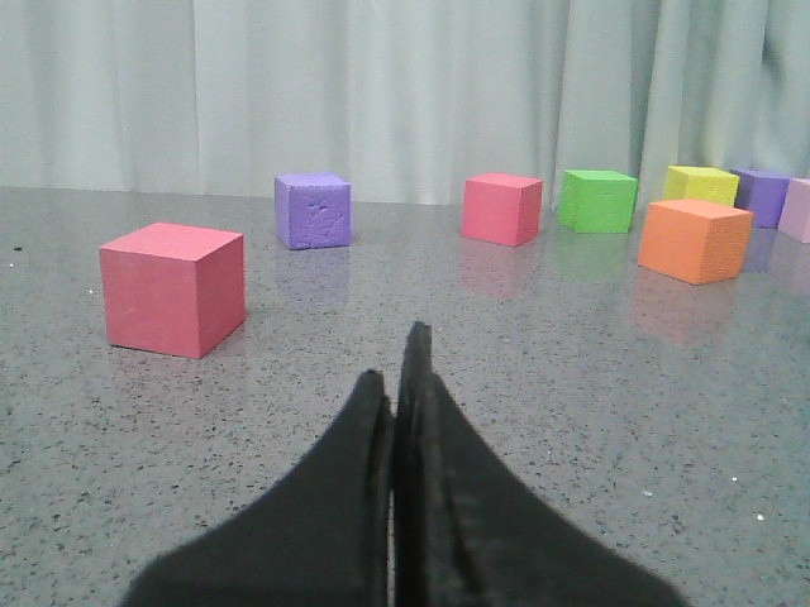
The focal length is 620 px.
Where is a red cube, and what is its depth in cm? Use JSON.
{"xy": [172, 278], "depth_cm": 34.3}
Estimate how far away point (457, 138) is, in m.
0.75
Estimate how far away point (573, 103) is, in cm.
73.7
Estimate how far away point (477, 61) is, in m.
0.72
